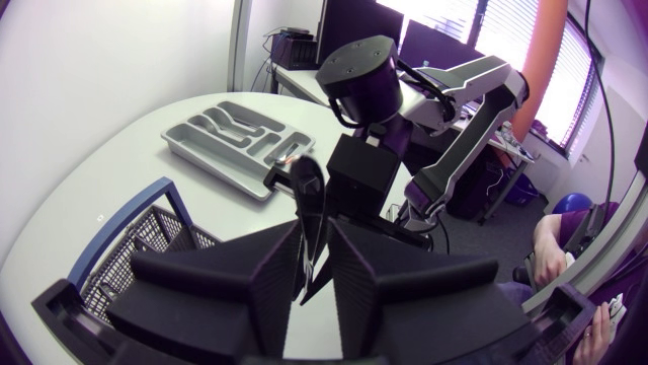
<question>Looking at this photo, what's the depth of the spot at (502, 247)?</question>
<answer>137.5cm.</answer>
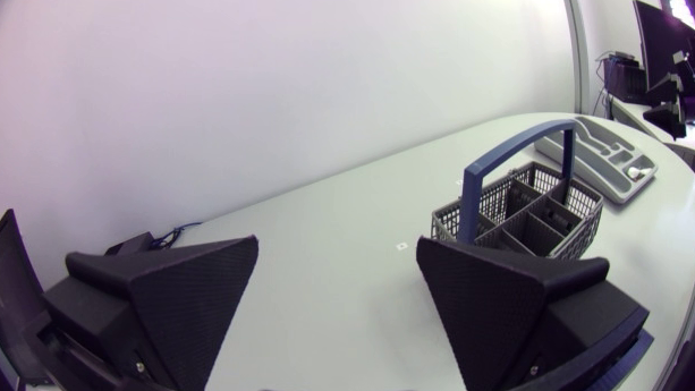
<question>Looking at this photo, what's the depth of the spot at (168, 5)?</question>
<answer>41.7cm.</answer>
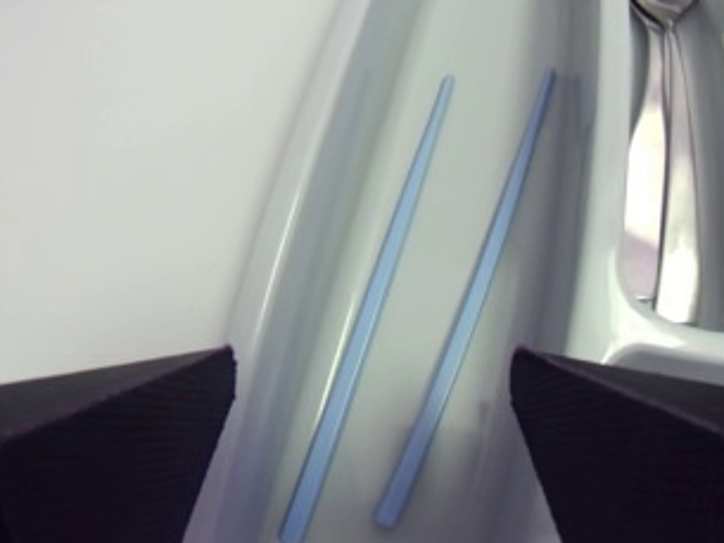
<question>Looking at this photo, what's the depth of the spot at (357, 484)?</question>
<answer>15.7cm.</answer>
